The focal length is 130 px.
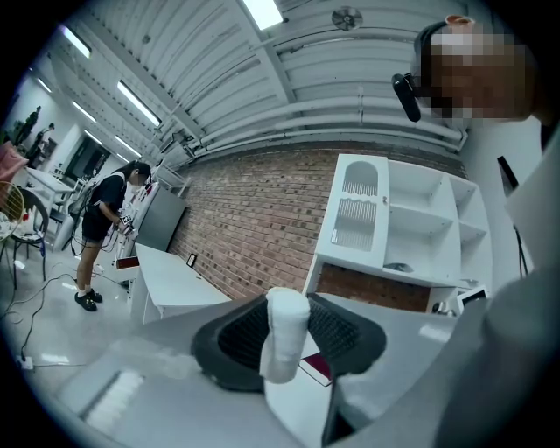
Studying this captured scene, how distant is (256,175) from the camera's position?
1396 millimetres

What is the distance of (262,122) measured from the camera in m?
1.336

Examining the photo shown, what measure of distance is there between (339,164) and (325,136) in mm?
824

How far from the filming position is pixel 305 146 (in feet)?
4.317

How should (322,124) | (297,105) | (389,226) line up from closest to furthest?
(389,226)
(297,105)
(322,124)

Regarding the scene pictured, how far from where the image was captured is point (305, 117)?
107.1 centimetres

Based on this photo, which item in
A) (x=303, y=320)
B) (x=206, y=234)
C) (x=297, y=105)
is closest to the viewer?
(x=303, y=320)

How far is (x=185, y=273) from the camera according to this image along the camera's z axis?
993 mm

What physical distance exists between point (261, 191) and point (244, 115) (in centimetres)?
132.7

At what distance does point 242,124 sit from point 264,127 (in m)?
0.275

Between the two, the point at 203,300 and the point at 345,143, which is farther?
the point at 345,143

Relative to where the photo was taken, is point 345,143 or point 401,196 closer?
point 401,196

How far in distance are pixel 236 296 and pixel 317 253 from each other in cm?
77.4

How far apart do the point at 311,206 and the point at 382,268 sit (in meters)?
0.681

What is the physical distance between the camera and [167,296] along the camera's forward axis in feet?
1.760

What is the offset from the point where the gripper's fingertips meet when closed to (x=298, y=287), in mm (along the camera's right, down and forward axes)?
(93, 345, 709)

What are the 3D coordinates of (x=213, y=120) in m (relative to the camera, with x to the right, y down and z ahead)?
(-1.154, -1.777, 1.688)

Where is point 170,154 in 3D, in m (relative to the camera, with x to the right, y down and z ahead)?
(-2.686, -1.726, 2.325)

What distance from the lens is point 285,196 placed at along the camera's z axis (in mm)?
1132

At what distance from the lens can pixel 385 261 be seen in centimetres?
62.7

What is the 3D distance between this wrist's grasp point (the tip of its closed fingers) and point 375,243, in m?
0.526

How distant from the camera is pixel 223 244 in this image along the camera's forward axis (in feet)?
3.894

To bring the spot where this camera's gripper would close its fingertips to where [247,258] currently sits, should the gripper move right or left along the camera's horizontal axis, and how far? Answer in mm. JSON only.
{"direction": "left", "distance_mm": 302}

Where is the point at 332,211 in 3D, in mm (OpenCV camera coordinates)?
(237, -75, 606)

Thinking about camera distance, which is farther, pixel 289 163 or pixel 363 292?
pixel 289 163

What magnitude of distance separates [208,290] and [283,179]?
117.0cm

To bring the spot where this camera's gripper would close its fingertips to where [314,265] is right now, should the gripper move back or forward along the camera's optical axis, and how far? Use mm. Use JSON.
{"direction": "forward", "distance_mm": 456}
